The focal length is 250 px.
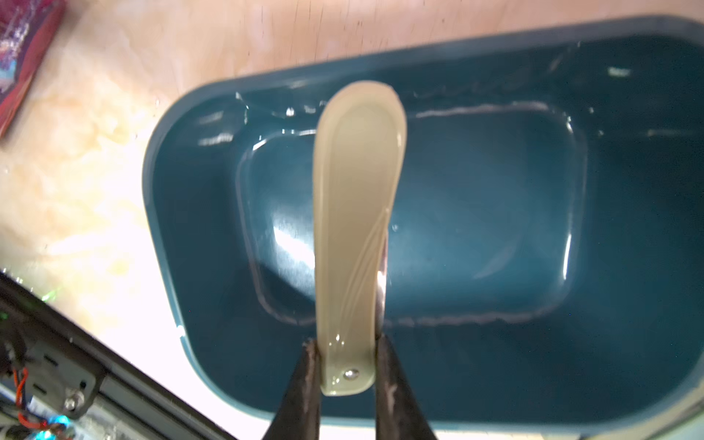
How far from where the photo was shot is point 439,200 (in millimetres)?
164

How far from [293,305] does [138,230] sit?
0.14 metres

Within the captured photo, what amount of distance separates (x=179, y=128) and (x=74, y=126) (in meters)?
0.15

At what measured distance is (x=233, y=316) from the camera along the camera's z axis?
16.5 cm

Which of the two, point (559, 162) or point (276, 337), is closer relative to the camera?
point (559, 162)

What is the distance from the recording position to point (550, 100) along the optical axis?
0.464 ft

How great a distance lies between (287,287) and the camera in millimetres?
190

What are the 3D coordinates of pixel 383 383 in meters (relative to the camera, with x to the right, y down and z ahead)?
(0.011, 0.045, 0.071)

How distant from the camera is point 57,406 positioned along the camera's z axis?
0.779 feet

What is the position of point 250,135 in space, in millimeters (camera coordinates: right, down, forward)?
(-63, -50, 162)

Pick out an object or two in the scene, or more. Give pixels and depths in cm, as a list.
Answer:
- storage box [191, 228]: 13.8 cm
- folded fruit knife [358, 213]: 7.5 cm

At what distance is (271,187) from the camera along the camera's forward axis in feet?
0.57

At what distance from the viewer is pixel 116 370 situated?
230mm

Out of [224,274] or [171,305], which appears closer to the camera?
[171,305]

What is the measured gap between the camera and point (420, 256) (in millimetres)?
174

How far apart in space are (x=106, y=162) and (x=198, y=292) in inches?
5.26

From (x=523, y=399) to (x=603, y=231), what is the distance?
3.86 inches

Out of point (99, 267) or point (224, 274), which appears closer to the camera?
point (224, 274)
